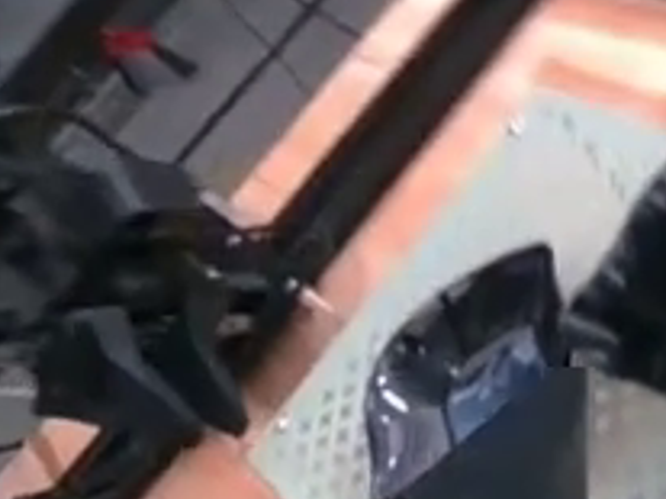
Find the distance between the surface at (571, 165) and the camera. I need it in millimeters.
442
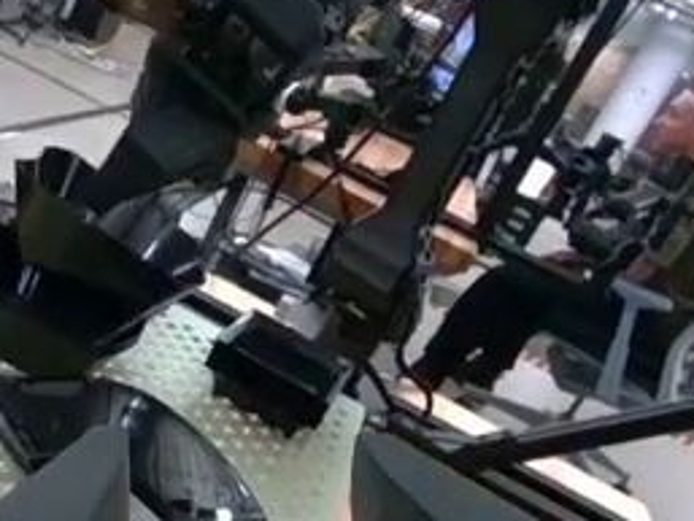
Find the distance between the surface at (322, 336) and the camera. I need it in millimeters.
791
